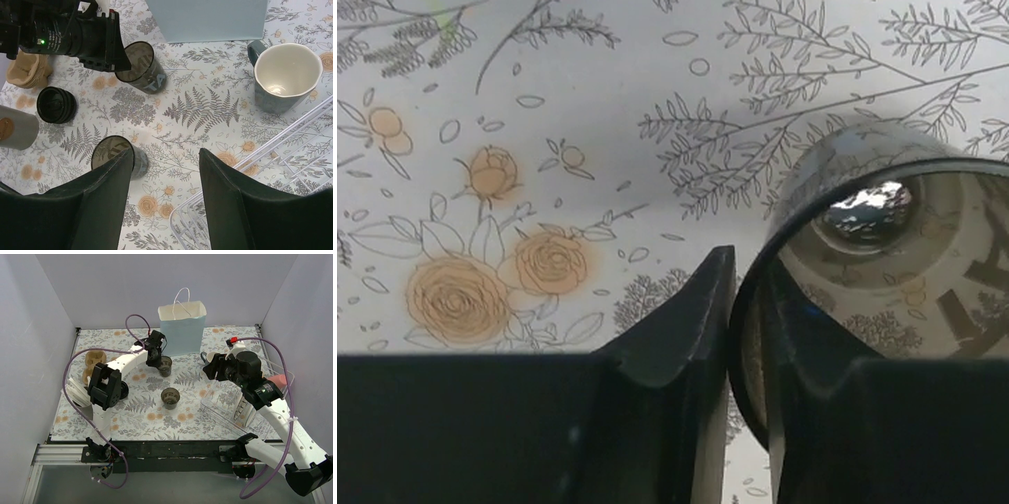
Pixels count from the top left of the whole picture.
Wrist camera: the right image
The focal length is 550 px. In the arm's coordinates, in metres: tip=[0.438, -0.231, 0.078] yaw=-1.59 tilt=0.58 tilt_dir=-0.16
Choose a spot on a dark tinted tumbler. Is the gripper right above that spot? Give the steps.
Dark tinted tumbler: pixel (969, 262)
Going straight down, the gripper lands at: (744, 263)
Error right in the picture ≈ 0.083 m
Error up in the picture ≈ -0.018 m
Picture right, in the arm's axes = (cos(yaw), sin(yaw)) = (cos(-1.59), sin(-1.59)) = (-0.019, -1.000)
Picture up, in the arm's axes = (-sin(yaw), cos(yaw)) = (1.000, -0.019)
Move = error right * picture right + error up * picture up = 0.083 * (-0.019, -1.000) + (-0.018) * (1.000, -0.019) = (-0.020, -0.083) m
Target = tip + move = (0.438, -0.231) + (-0.020, -0.083) = (0.418, -0.314) m
Length of the move = sqrt((-0.020)^2 + (-0.083)^2) = 0.085 m
Lined up (within 0.02 m)? 0.085 >= 0.02, so no
